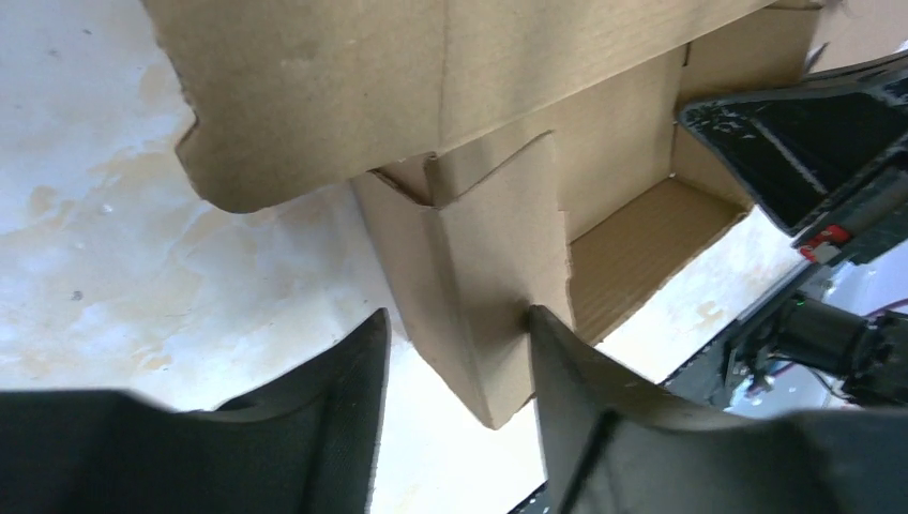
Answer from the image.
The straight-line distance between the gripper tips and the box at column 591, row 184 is 10.8 centimetres.
